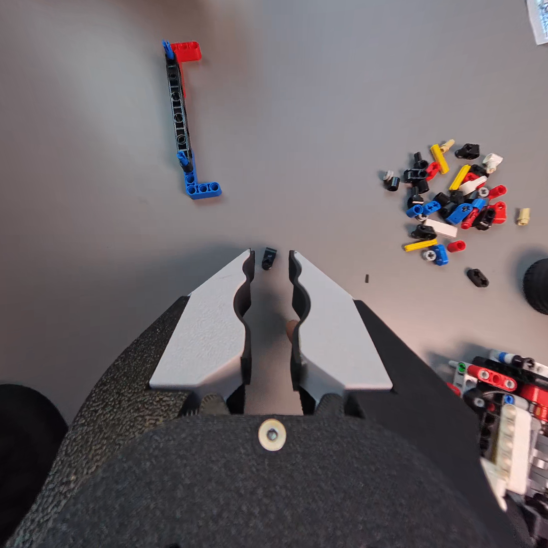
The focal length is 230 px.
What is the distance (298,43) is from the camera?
18.6 centimetres

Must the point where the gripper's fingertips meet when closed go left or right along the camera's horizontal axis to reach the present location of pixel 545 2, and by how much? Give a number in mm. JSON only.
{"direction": "right", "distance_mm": 232}

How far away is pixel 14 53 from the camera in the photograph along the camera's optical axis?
17.4 cm

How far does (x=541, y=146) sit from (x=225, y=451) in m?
0.298

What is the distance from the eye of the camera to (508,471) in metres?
0.113

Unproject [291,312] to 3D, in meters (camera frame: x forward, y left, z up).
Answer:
(0.163, -0.013, -0.027)

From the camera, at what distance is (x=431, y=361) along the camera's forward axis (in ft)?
0.534

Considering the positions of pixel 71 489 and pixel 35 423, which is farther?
pixel 35 423

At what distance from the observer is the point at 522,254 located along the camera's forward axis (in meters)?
0.174

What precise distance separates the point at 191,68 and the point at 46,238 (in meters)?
0.167

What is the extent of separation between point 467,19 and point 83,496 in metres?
0.358

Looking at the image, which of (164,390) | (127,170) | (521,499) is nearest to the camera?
(164,390)

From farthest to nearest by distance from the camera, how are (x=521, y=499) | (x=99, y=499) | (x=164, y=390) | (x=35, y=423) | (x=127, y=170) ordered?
1. (x=127, y=170)
2. (x=35, y=423)
3. (x=521, y=499)
4. (x=164, y=390)
5. (x=99, y=499)

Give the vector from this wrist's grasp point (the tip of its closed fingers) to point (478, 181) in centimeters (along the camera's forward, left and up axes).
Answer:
(1.7, -15.1, 5.4)

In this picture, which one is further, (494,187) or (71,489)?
(494,187)

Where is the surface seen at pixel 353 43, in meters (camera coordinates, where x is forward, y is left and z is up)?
(0.188, -0.065, 0.189)

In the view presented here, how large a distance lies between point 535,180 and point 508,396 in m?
0.168

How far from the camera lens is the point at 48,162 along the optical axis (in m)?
0.167

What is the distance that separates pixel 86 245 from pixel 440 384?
0.209 m

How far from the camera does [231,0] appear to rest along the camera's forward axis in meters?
0.187

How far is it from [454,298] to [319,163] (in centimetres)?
14.1

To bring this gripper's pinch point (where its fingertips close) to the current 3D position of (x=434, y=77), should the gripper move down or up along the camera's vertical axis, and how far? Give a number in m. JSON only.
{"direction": "up", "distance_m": 0.146}

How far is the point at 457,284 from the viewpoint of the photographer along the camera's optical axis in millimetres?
170

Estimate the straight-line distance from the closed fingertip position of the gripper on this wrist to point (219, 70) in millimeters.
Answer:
154

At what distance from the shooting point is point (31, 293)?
15.6 cm

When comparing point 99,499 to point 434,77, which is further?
point 434,77

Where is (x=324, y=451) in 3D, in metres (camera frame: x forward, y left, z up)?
(0.047, -0.010, -0.036)
